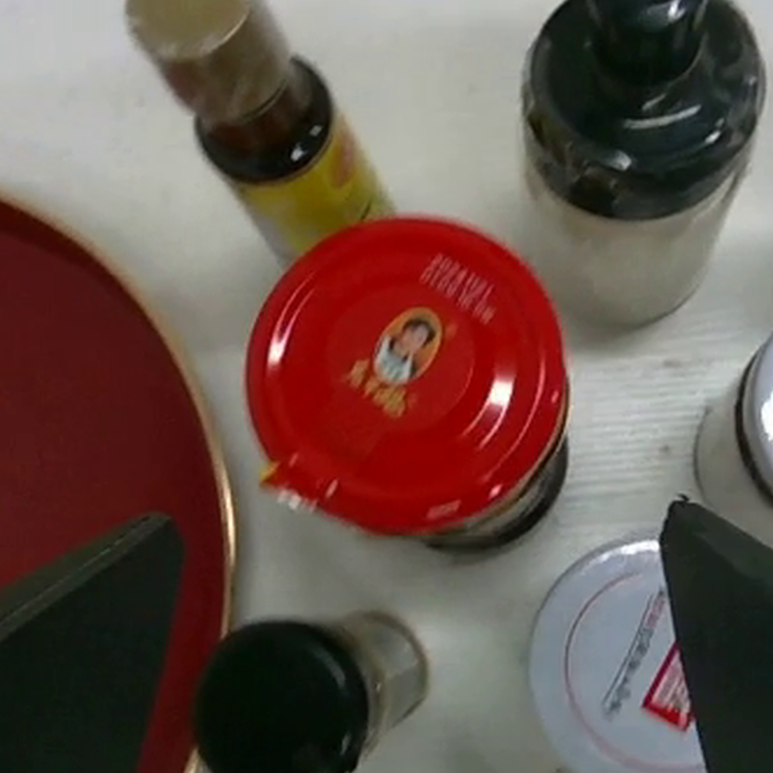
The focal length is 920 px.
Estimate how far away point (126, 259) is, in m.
0.34
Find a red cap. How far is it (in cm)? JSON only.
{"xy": [406, 345], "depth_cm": 18.3}
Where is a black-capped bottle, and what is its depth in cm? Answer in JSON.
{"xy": [643, 84], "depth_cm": 20.3}
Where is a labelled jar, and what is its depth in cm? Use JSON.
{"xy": [296, 697], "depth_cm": 20.2}
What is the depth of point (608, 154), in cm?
21.3
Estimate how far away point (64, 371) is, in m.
0.34
